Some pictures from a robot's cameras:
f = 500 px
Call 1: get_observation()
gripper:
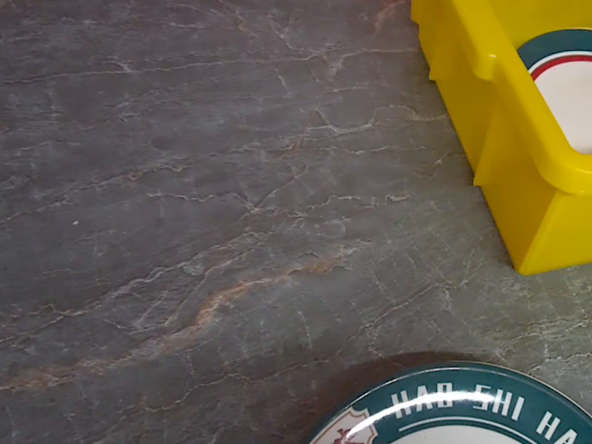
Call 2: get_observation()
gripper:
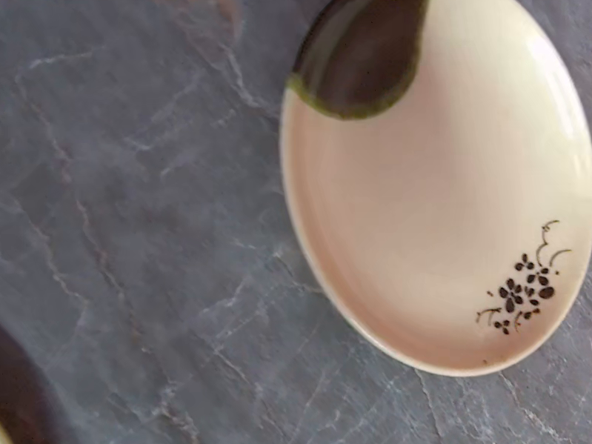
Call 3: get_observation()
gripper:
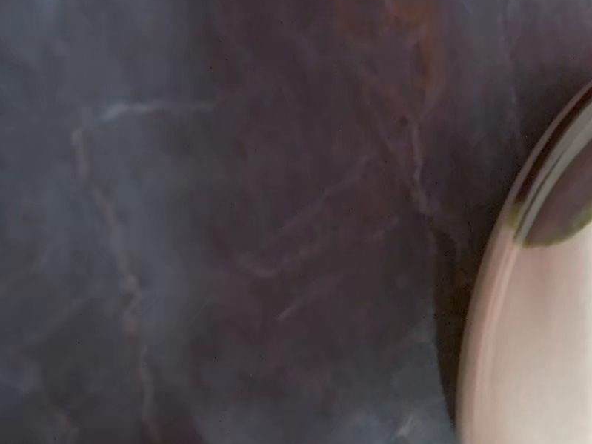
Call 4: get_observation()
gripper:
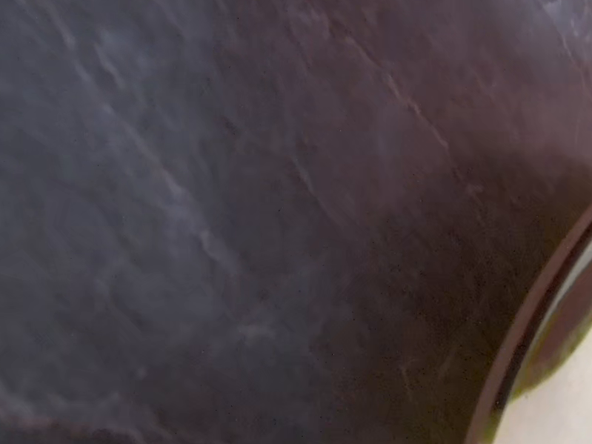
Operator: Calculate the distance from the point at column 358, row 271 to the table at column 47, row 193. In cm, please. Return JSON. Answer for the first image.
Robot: {"estimate_cm": 17.9}
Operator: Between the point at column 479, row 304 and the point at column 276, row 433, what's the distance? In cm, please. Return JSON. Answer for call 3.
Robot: {"estimate_cm": 4.7}
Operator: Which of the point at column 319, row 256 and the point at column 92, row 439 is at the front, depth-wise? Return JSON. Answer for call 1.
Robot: {"estimate": "point at column 92, row 439"}
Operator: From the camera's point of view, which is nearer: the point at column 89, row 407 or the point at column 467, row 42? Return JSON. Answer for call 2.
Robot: {"estimate": "point at column 89, row 407"}
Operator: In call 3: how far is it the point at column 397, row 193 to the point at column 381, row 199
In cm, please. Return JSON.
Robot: {"estimate_cm": 0.4}
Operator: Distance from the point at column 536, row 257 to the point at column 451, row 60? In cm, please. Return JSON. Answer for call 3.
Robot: {"estimate_cm": 5.0}
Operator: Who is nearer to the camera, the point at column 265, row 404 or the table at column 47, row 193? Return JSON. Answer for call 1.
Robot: {"estimate": "point at column 265, row 404"}
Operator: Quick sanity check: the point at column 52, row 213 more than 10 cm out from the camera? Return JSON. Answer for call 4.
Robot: {"estimate": false}
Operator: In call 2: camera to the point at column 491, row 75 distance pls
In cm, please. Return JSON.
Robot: {"estimate_cm": 21.5}
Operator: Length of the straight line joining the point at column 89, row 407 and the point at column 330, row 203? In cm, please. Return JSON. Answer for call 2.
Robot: {"estimate_cm": 9.3}
